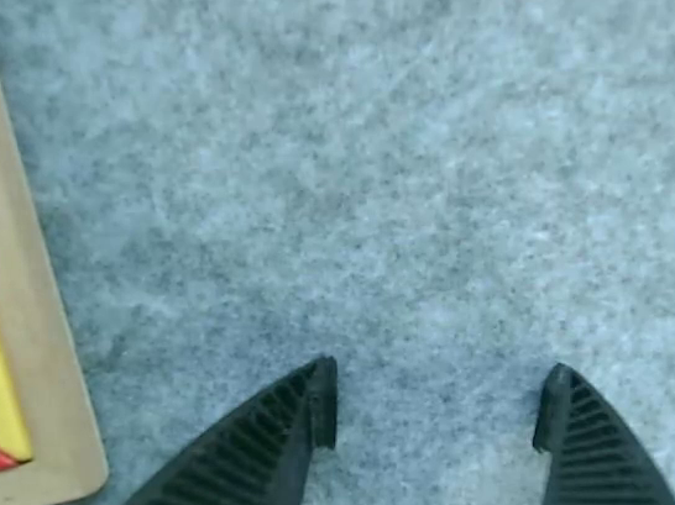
For my depth test, please say which of the spot at pixel (465,467) and the spot at pixel (621,494) is the farther object. Use a full sentence. Checking the spot at pixel (465,467) against the spot at pixel (621,494), the farther from the camera turns out to be the spot at pixel (465,467).
So how far away from us is the spot at pixel (542,200) in this picture? Use a full sentence. The spot at pixel (542,200) appears at a camera distance of 4 inches.
Tell me how far into the scene the spot at pixel (51,195) sits, measured from the camera. Use a full sentence. The depth of the spot at pixel (51,195) is 5 inches.
how far away is the spot at pixel (460,42) from the camera in this shot
Use a full sentence. The z-distance from the camera to the spot at pixel (460,42) is 4 inches.
Can you tell how far the spot at pixel (605,262) is from the camera? Use a full sentence. Measured from the camera, the spot at pixel (605,262) is 4 inches away.
How far is the spot at pixel (534,347) from where the picture was taken? Use a full sentence. The spot at pixel (534,347) appears at a camera distance of 4 inches.
